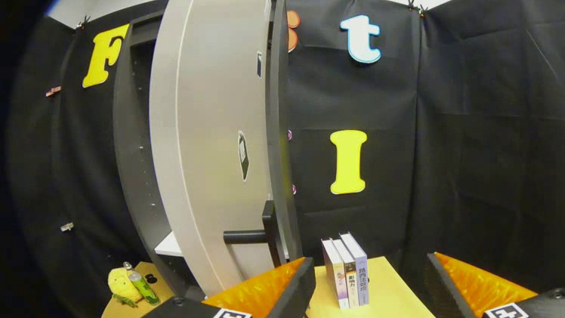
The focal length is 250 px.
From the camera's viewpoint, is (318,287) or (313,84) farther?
(313,84)

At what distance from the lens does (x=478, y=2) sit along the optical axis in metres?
0.534

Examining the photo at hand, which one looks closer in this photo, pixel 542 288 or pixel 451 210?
pixel 542 288

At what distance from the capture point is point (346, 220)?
1.071 m

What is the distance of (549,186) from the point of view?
15.12 inches

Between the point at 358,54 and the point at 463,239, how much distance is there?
101.4 cm

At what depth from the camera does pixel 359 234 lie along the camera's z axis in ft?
3.588

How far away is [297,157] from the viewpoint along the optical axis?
39.23 inches

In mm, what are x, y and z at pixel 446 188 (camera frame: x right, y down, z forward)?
(683, 153, 880)

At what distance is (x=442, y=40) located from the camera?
0.806m

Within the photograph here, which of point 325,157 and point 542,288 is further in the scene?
point 325,157

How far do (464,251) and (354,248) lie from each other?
0.575 metres

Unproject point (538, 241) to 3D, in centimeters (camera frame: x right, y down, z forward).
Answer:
(73.6, 31.4, 40.2)

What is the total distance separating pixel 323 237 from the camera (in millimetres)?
1076

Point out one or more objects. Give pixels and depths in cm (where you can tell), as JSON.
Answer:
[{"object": "shoe cabinet door", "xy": [211, 122]}, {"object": "dark handle", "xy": [248, 236]}, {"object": "pale shelf", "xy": [171, 245], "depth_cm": 54.4}]

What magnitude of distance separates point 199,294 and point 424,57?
138.2 centimetres

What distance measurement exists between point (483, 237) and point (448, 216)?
219mm

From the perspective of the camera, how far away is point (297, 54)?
914mm
